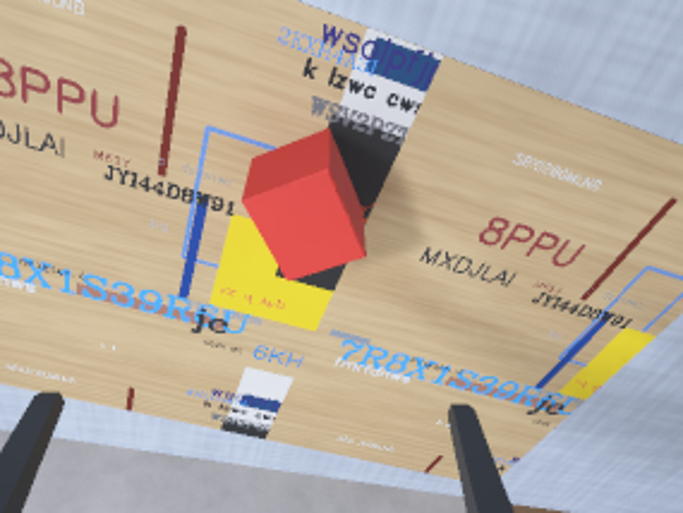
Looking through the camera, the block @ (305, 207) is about 18.9 cm away.
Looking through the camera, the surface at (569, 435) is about 33.1 cm away.
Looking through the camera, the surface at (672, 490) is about 37.2 cm away.
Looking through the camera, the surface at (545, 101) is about 20.6 cm away.
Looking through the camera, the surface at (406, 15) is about 18.8 cm away.
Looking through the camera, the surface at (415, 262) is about 24.8 cm away.
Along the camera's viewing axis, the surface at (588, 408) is 31.5 cm out.
